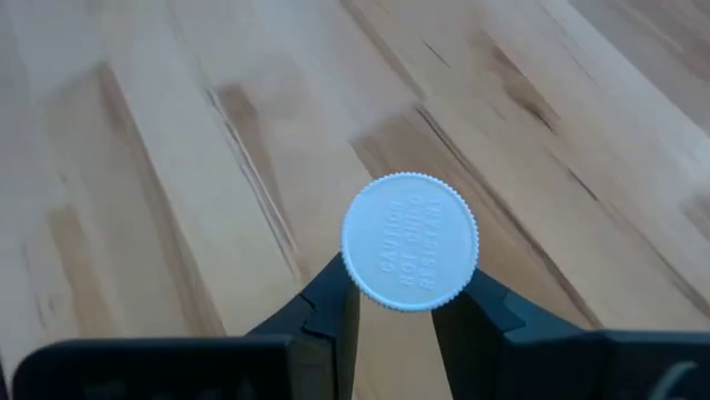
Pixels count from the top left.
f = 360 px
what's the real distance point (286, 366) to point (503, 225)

0.135 m

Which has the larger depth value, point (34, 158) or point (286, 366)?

point (34, 158)

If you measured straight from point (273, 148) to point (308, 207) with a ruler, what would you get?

0.035 m

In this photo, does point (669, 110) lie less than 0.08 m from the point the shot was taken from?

no

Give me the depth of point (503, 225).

0.152 m

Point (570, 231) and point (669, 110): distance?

0.073 m

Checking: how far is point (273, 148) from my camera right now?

0.173 m

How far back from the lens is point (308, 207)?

0.163 m

